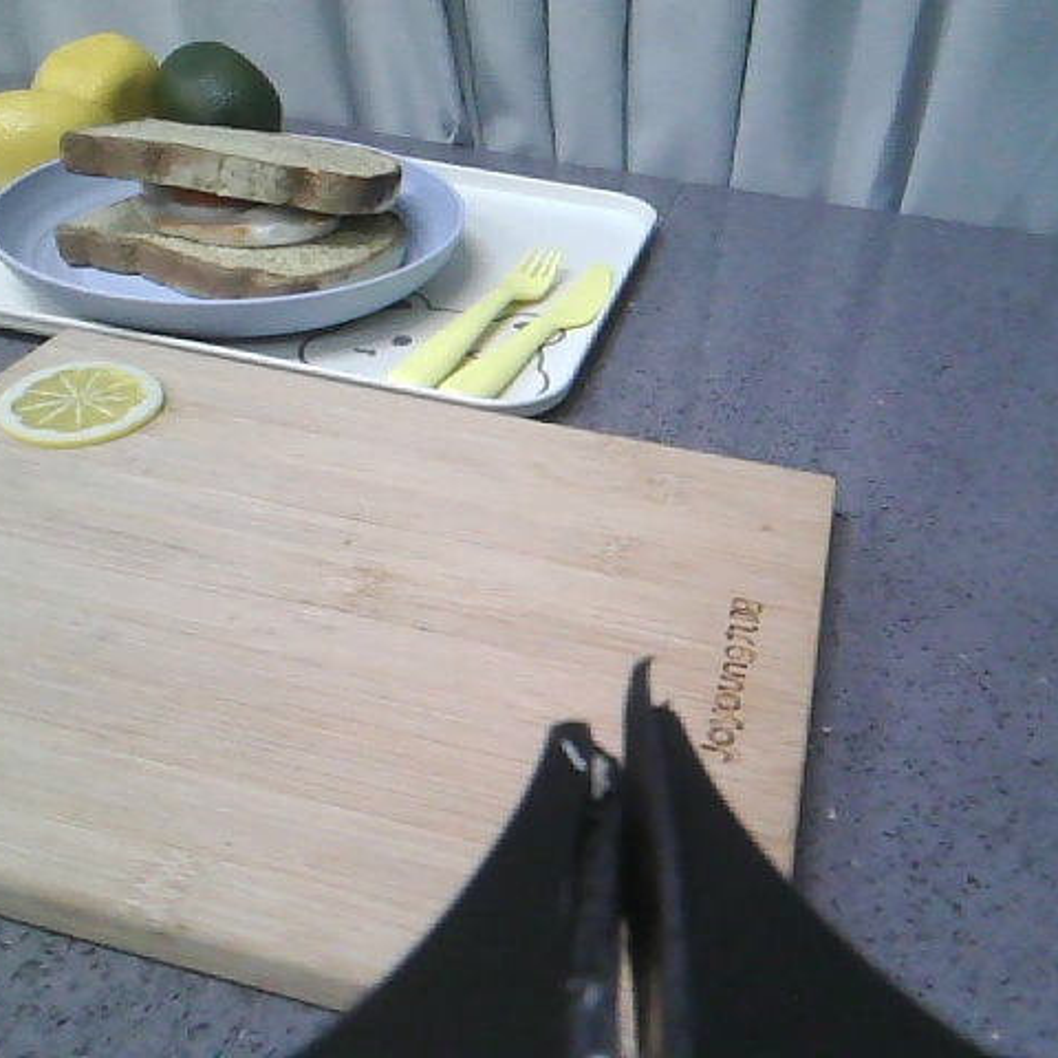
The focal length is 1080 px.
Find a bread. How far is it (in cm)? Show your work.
Location: (230, 164)
Edges: (66, 136), (399, 188)
Apparent size = √((399 − 66)² + (188 − 136)²) = 337 px
Actual size ≈ 15.5 cm
Depth = focal length × actual size / apparent size = 1080 × 15.5 / 337 = 49.7 cm
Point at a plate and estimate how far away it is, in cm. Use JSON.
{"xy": [424, 232], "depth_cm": 57.0}
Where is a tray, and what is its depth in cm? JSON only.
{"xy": [611, 219], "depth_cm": 65.1}
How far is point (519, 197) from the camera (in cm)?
67.0
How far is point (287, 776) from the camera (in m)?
0.284
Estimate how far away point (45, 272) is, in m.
0.525
